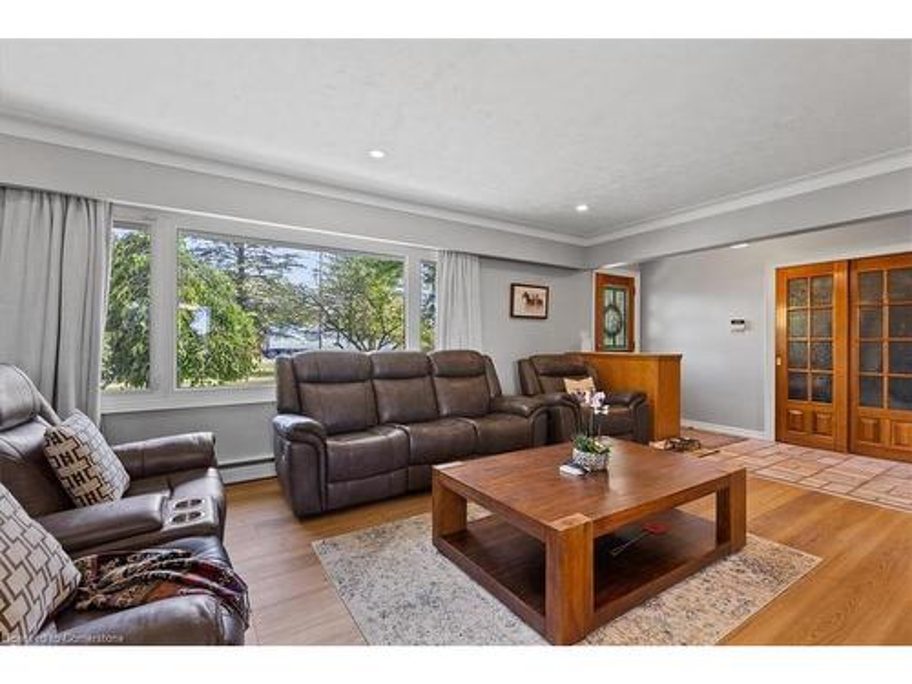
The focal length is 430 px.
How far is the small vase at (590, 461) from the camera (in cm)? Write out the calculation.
Edges: (571, 458), (608, 461)
True span ≈ 19.5 cm
Apparent span = √((608 - 571)² + (461 - 458)²) = 37 px
Depth = focal length × true span / apparent span = 430 × 19.5 / 37 = 226.6 cm
